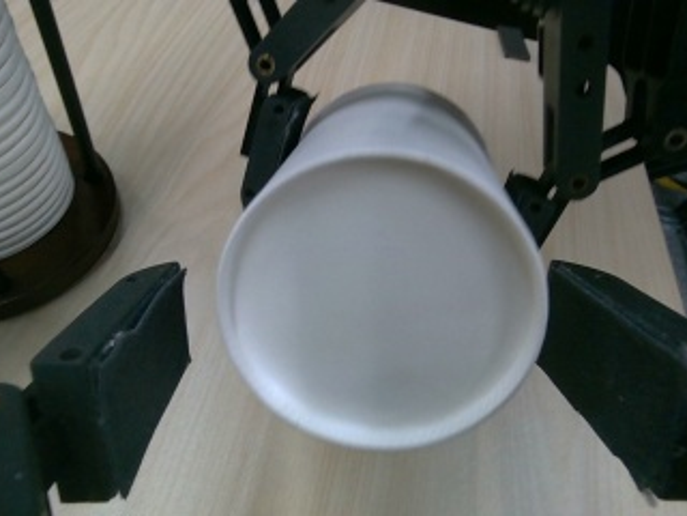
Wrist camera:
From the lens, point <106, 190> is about 20.9cm away.
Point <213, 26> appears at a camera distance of 32.2cm.
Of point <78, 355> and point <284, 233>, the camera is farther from point <284, 233>.
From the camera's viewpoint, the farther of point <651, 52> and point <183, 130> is point <183, 130>.
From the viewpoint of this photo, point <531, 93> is 33.8cm away.
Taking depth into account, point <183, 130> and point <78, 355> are 21.8cm apart.
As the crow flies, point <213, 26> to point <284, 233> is 29.7cm.
